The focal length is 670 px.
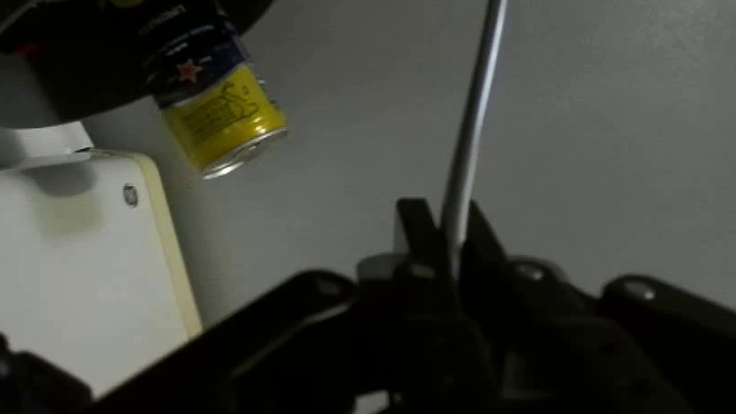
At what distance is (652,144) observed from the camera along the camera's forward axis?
1.348 ft

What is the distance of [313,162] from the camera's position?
1.535 feet

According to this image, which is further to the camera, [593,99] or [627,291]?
[593,99]

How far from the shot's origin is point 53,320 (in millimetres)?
360

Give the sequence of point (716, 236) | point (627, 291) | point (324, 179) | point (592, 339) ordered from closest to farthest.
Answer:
point (592, 339)
point (627, 291)
point (716, 236)
point (324, 179)

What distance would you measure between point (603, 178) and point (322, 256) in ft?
0.625

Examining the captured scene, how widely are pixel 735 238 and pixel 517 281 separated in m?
0.333

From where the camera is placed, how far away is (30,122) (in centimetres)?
33.3

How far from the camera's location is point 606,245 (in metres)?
0.422

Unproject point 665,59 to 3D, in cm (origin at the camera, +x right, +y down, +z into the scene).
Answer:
(17.4, -8.8, 40.4)

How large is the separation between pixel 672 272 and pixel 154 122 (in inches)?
14.01

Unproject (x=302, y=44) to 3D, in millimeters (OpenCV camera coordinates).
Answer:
(-46, -114, 459)

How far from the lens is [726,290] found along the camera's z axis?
41.0 centimetres

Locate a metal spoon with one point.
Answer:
(485, 50)

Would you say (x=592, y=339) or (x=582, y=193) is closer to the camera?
(x=592, y=339)

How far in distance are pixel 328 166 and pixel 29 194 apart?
0.638 ft

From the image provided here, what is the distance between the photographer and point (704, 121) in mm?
402

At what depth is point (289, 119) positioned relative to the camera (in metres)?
0.468
